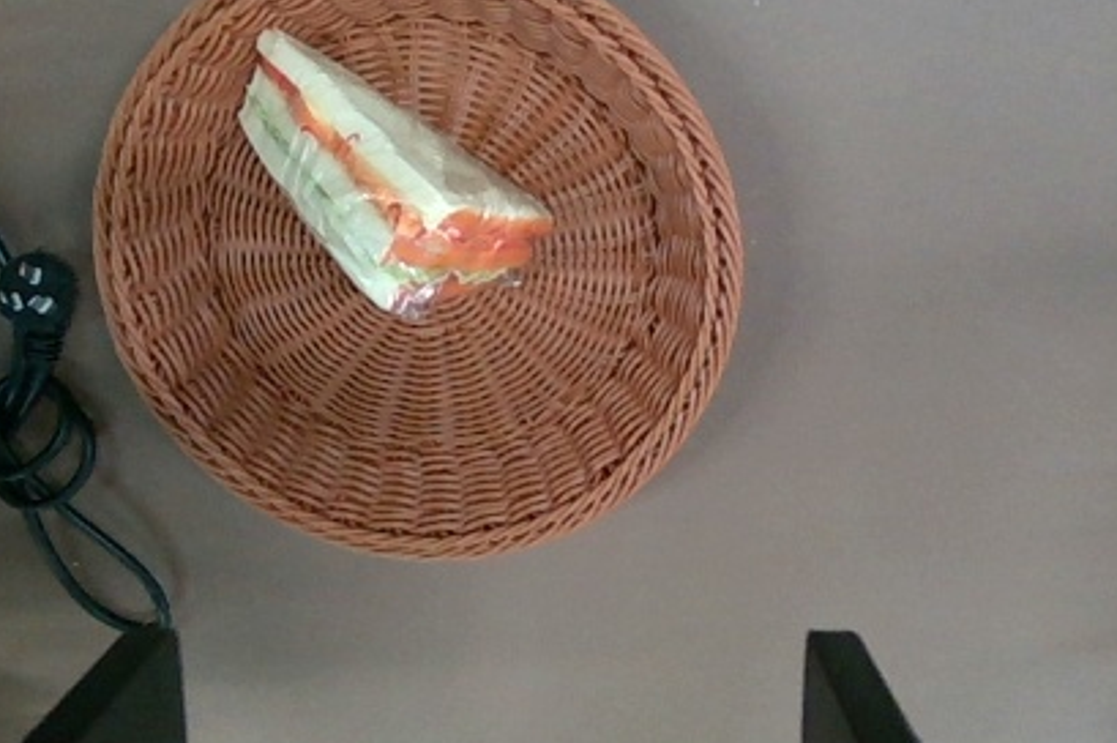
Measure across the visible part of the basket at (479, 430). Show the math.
Actual size ≈ 29.0 cm
Opposite edges: (96, 245), (738, 245)
Size in the image = 738 - 96 = 642 px
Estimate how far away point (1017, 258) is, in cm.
52.6
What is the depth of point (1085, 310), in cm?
53.4
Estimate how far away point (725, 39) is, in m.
0.495
